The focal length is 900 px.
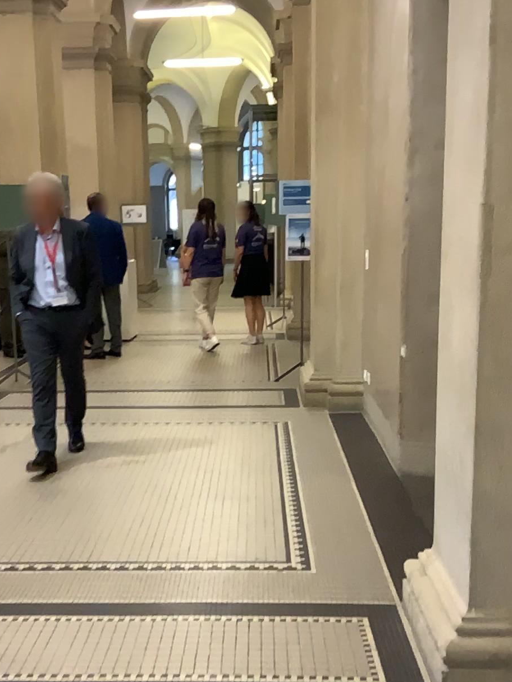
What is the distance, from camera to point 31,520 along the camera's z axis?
14.3ft

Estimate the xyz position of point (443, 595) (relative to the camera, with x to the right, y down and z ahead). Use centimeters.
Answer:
(62, 84, 296)

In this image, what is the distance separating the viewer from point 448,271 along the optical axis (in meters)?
2.68

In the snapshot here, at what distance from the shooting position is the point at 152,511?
4.50 meters

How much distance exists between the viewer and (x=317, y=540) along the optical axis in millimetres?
4054

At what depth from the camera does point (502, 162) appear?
2561 mm

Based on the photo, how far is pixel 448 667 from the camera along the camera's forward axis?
8.94 feet

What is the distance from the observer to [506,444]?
2.66 metres

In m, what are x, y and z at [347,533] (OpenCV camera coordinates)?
(0.42, 0.89, 4.15)

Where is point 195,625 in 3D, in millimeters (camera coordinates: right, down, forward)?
(-219, 1034, 3213)

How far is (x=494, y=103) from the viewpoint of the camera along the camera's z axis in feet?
8.30

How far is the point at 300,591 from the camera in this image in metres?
3.51
